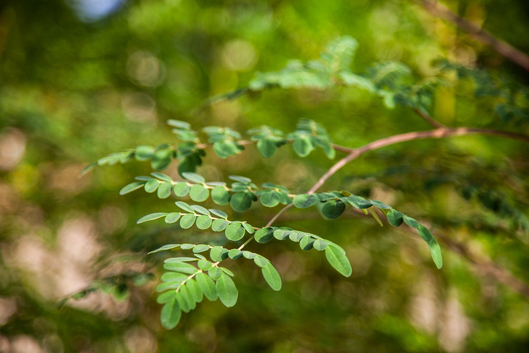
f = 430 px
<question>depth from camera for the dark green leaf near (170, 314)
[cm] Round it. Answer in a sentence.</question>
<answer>The dark green leaf near (170, 314) is at a depth of 17 centimeters.</answer>
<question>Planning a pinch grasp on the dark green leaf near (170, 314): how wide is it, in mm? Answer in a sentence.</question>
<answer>The real-world width of the dark green leaf near (170, 314) is close to 8 millimeters.</answer>
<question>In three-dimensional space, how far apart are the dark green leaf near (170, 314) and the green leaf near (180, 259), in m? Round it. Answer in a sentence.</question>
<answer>The real-world distance between the dark green leaf near (170, 314) and the green leaf near (180, 259) is approximately 0.02 meters.</answer>
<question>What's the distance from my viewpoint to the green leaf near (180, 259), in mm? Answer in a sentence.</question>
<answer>The green leaf near (180, 259) lies at roughly 177 millimeters from the camera.</answer>
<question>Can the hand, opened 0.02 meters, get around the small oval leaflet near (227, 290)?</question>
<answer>Yes.</answer>
